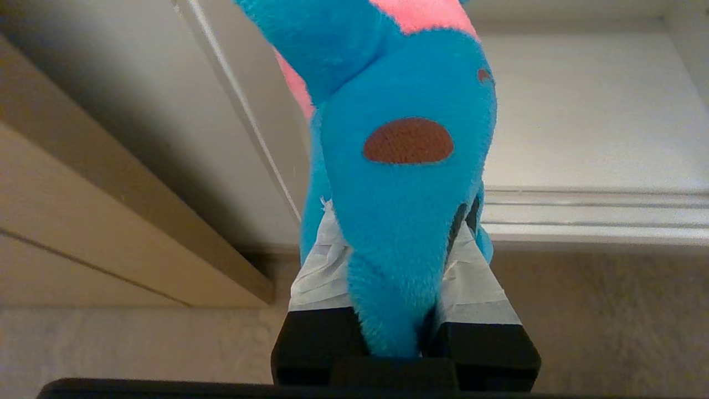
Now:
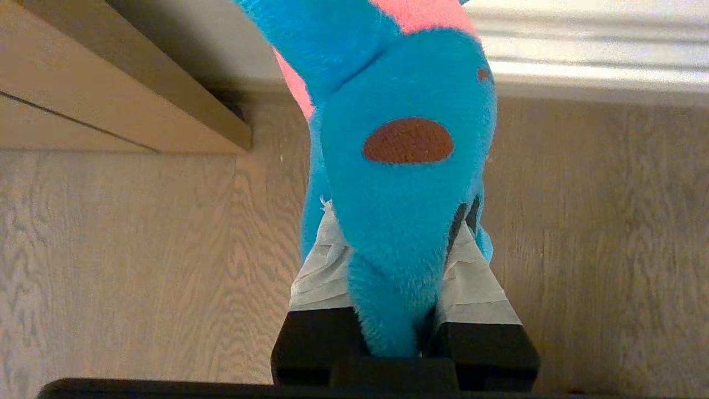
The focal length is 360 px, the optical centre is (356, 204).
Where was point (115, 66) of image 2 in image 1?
[189, 254]
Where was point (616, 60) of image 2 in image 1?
[574, 220]
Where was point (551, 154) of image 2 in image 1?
[539, 299]
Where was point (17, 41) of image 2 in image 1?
[132, 244]
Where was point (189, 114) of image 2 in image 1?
[229, 280]
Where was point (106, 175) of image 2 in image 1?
[141, 329]
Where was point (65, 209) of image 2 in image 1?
[97, 362]
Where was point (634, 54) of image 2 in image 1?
[587, 214]
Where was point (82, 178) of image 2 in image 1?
[120, 332]
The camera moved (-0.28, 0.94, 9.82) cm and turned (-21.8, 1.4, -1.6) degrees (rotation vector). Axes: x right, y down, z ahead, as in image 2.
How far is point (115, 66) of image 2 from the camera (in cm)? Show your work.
Match in image 1: (189, 254)
Lens distortion: small
Corrected for the turn = (189, 254) rotated by (21.8, -1.4, 1.6) degrees = (175, 110)
Disparity in x = 175 − 115 = 60 px
Pixels from centre = 175 − 356 = -181 px
Depth = (focal length × move right − pixels from centre × move ahead) / disparity = (360 × (-0.28) − (-181) × 9.82) / 60 = (-100.8 − (-1777.42)) / 60 = 1676.62 / 60 = 27.9 cm
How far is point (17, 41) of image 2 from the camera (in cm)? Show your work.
Match in image 1: (132, 244)
Lens distortion: small
Corrected for the turn = (132, 244) rotated by (21.8, -1.4, 1.6) degrees = (112, 97)
Disparity in x = 112 − 17 = 95 px
Pixels from centre = 112 − 356 = -244 px
Depth = (focal length × move right − pixels from centre × move ahead) / disparity = (360 × (-0.28) − (-244) × 9.82) / 95 = (-100.8 − (-2396.08)) / 95 = 2295.28 / 95 = 24.2 cm
